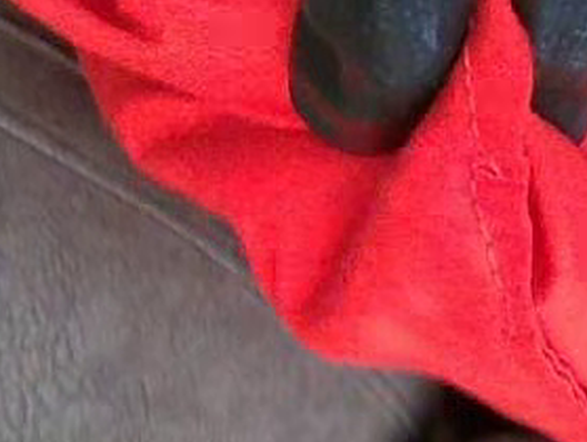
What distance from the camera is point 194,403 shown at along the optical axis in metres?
0.234

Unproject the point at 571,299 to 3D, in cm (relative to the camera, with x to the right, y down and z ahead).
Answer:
(2.9, 0.8, 8.4)

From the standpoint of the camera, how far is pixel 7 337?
203 mm

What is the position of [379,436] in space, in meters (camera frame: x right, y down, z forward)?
(0.029, 0.071, 0.275)

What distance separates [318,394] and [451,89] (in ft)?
0.655

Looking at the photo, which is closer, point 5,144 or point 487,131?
point 487,131

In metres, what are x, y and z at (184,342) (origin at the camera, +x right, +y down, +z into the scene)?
(-0.028, 0.032, 0.228)

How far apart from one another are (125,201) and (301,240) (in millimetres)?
127

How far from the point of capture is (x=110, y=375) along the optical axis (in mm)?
218

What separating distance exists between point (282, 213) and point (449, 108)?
37 mm

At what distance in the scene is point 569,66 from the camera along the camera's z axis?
0.069 meters

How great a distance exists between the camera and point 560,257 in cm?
7.9

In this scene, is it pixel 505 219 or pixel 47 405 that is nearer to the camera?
pixel 505 219

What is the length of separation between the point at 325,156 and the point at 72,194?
0.421 ft

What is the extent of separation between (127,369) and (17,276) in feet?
0.122

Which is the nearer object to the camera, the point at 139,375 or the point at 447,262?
the point at 447,262

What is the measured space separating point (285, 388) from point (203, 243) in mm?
52

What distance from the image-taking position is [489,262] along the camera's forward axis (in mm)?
77

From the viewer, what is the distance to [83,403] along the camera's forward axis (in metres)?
0.216

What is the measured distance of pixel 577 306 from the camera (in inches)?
3.36

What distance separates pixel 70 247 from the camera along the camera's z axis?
0.210m
